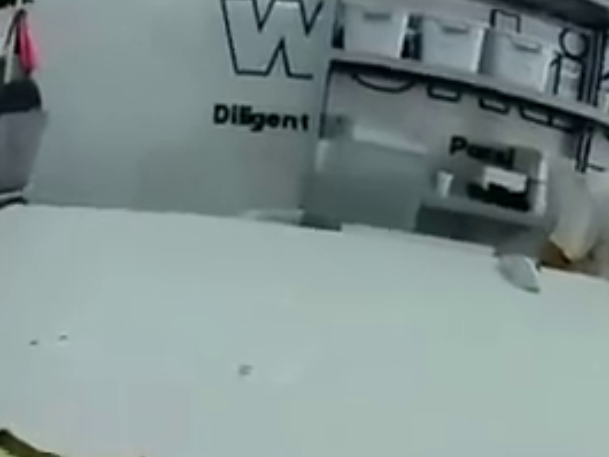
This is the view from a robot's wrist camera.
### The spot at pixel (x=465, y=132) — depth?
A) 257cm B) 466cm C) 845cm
A

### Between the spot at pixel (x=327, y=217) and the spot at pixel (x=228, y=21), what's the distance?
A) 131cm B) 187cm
A

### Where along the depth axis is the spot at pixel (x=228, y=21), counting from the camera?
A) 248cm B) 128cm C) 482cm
A

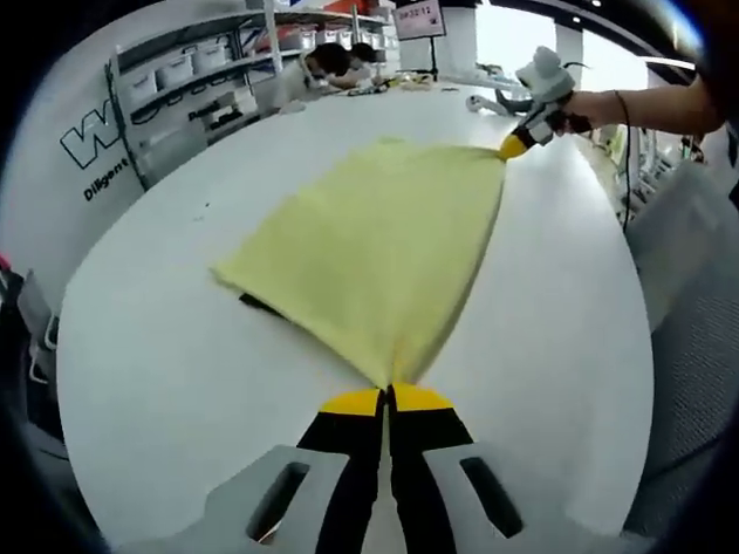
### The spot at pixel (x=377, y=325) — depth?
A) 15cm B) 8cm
A

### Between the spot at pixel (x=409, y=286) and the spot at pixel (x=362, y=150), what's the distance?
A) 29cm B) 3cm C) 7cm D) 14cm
A

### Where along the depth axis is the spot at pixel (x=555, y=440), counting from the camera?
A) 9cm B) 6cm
A

